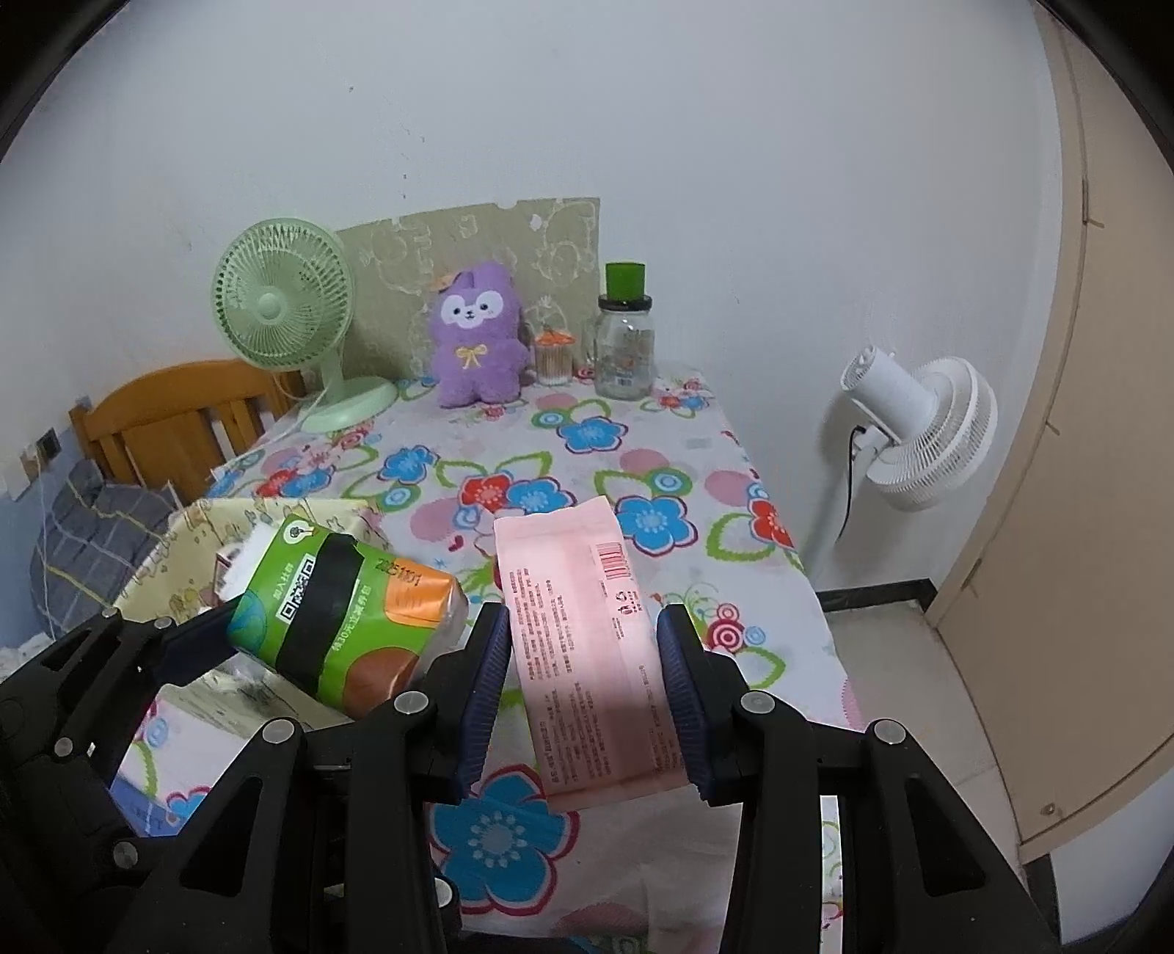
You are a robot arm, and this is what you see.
1. Where would the white fan land, top or bottom, once the image is given a quarter-turn counterclockwise?
1. top 2. bottom
1
2. Which direction should a lid resting on the purple plush be shifted in the image to cover the white fan instead, left or right?
1. right 2. left
1
3. With fake shallow focus locked on the nearest part of the scene, which of the white fan or the pink packet seen at (x=585, y=647) would look crisper?
1. the pink packet 2. the white fan
1
4. If the purple plush were laid flat and centered on top of the pink packet seen at (x=585, y=647), would it overhang the edges?
1. no 2. yes
2
5. Which would need the smaller protective sleeve, the purple plush or the pink packet seen at (x=585, y=647)?
1. the purple plush 2. the pink packet
2
